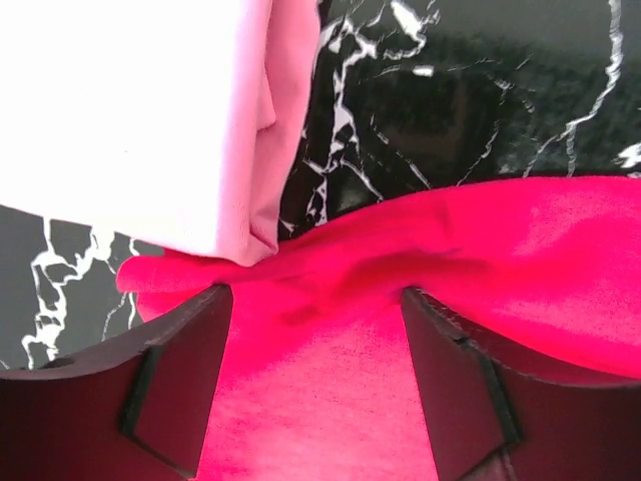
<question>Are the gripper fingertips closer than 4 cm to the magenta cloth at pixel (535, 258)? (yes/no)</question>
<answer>No</answer>
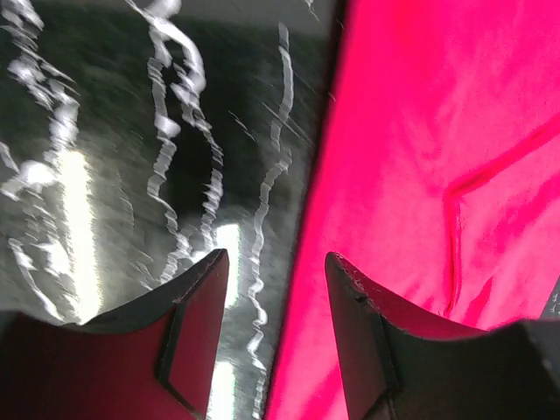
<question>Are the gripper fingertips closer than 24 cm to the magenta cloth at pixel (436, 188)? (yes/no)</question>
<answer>Yes</answer>
